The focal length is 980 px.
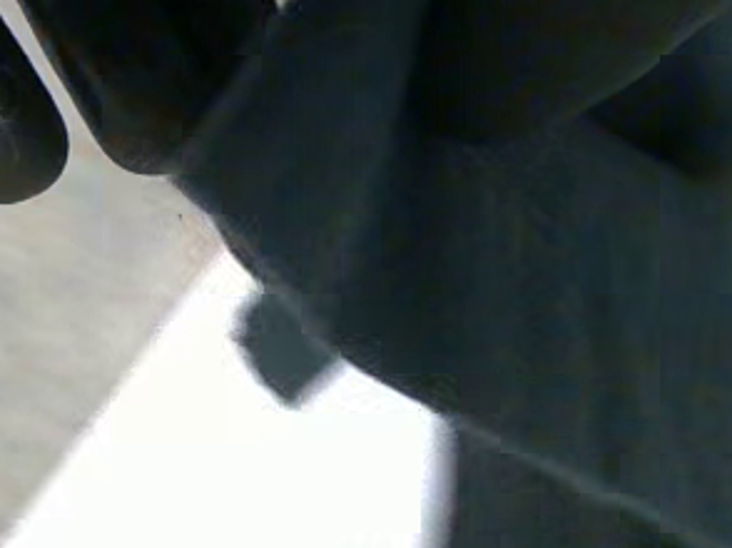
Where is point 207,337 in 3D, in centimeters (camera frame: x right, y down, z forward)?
(-9.1, 3.6, 55.9)

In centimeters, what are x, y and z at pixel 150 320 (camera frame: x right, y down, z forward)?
(-13.9, 2.9, 62.3)

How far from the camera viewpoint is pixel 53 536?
54.6cm

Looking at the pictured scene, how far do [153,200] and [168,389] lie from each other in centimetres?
12.7

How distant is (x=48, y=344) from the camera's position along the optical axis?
0.598 metres

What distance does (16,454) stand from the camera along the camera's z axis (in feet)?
1.970

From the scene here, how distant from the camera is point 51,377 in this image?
0.602 m

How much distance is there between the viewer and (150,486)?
486mm

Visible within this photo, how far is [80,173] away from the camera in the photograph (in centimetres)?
58.9

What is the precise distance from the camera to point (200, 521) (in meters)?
0.421

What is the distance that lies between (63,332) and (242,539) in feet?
0.873

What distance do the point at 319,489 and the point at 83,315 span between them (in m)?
0.292

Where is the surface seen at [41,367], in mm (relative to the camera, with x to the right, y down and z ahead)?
(-202, 58, 599)

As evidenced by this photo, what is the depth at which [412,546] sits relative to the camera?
0.308 m

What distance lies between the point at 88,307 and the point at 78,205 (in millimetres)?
65

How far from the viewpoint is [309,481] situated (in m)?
0.375
